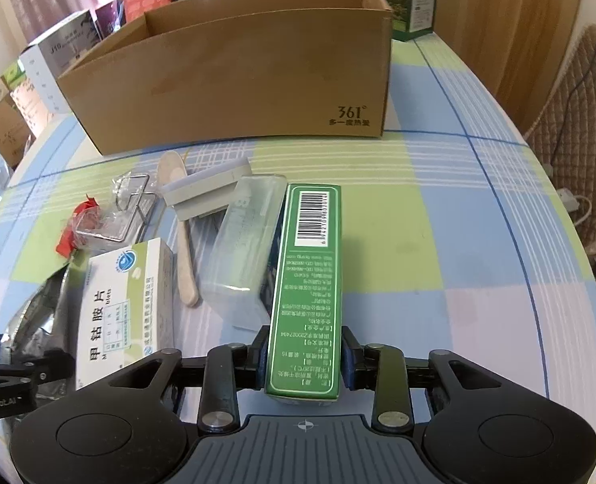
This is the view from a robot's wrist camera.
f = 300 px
- How far does the spot at pixel 384,36 lie from the point of view of this shot?
- ~7.1 in.
- How far does the spot at pixel 115,384 lie from the point of view of this shot?
- ~2.5 in.
- How far does the spot at pixel 374,110 lie from the point of view of this shot?
- ~9.6 in.
